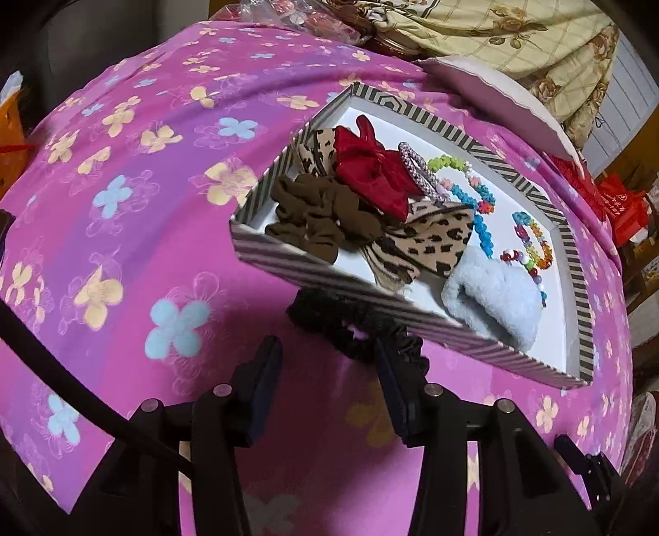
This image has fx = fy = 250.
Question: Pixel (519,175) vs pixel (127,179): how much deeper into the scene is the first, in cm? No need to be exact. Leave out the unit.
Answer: 8

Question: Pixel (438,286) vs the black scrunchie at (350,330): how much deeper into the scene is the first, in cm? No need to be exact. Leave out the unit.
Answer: 3

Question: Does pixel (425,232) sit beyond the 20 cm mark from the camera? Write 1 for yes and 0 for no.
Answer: 0

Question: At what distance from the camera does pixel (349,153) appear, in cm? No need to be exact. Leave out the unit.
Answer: 13

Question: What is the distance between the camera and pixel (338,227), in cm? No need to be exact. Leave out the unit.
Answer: 13

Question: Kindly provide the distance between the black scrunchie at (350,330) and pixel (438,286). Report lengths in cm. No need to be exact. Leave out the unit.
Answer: 7

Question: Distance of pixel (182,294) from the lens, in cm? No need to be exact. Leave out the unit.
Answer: 12

